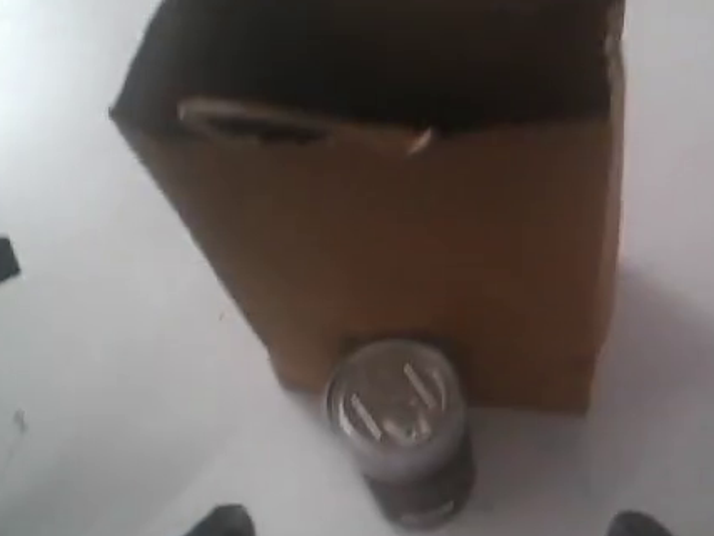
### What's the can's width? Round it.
Around 0.06 metres across.

